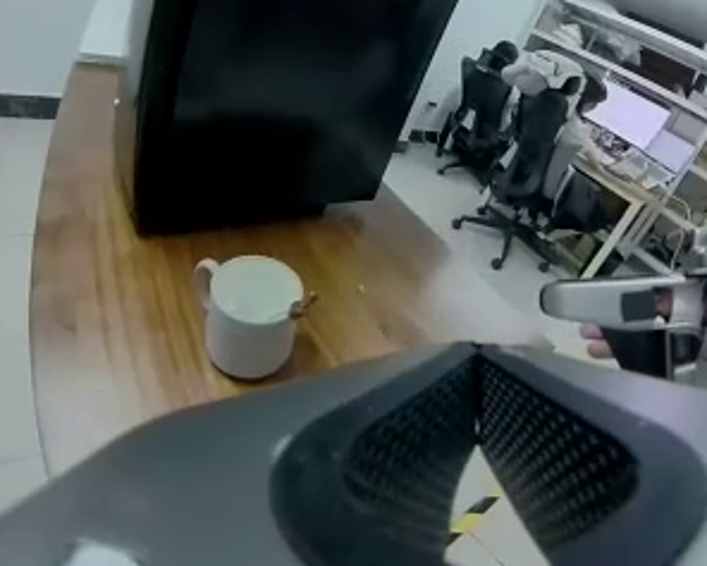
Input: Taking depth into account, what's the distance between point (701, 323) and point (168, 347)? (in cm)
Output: About 44.7 cm
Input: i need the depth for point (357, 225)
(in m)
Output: About 0.616 m
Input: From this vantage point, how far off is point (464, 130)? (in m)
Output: About 2.570 m
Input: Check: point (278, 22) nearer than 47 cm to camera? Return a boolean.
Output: True
